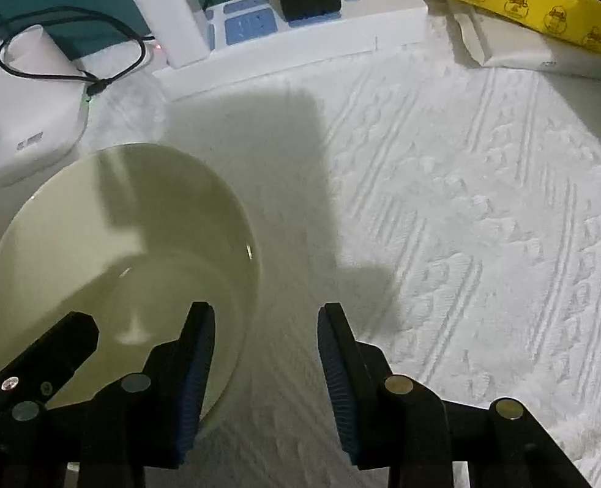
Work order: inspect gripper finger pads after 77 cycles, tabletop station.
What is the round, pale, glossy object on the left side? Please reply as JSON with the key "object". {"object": "bowl"}
For this image, determine the depth of the bare white quilted cloth at (514, 243). In mm, please. 158mm
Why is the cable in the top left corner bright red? The cable in the top left corner is actually black, not red.
Please determine whether the spot at pixel (302, 49) is closer to the camera than the spot at pixel (372, 384). no
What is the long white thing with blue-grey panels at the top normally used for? Plugging in electrical devices
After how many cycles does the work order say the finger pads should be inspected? The work order says to inspect them after 77 cycles.
